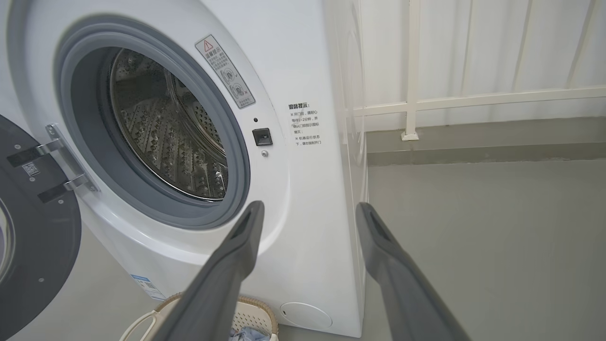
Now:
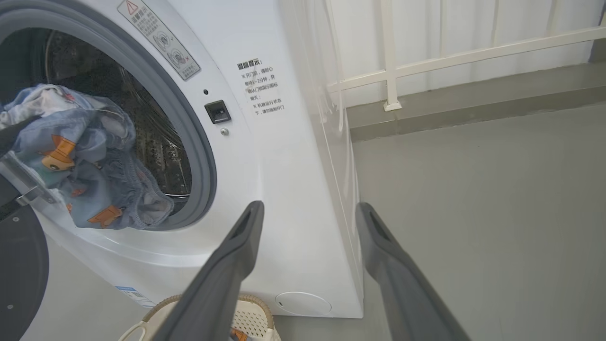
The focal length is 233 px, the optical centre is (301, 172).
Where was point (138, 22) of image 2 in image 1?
[210, 58]
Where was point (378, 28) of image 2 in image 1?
[404, 63]
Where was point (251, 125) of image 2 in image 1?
[290, 152]
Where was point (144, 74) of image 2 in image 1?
[207, 98]
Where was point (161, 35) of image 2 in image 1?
[227, 71]
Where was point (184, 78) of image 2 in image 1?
[240, 107]
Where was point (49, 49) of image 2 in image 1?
[118, 59]
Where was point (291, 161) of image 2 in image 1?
[319, 186]
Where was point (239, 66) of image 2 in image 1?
[290, 106]
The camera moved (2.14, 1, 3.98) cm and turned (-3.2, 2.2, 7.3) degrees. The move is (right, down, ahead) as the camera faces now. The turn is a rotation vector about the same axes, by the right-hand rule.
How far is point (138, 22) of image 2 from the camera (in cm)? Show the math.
Match in image 1: (210, 58)
Lens distortion: too large to triangulate
Depth: about 19.6 cm
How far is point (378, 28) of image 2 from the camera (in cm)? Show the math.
Match in image 1: (404, 63)
Lens distortion: small
With the camera's turn undone = (404, 63) rotated by (3.2, -2.2, -7.3) degrees = (381, 37)
Shift in y = 37 - 28 = 9 px, too small to triangulate
Depth: about 86.0 cm
